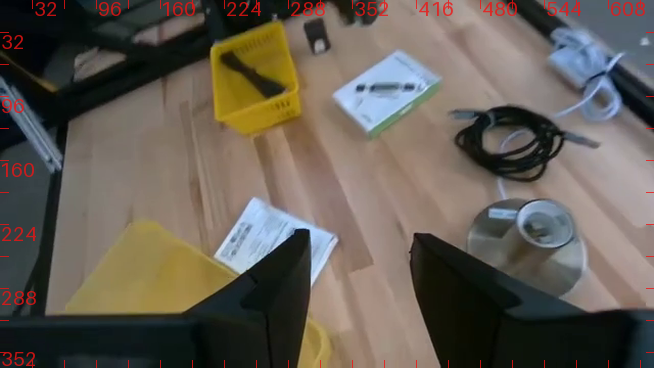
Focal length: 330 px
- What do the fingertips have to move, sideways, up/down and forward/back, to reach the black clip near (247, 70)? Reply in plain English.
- The hand-frame displacement from the fingertips to the black clip near (247, 70) is 13.6 centimetres left, 4.4 centimetres up and 41.0 centimetres forward.
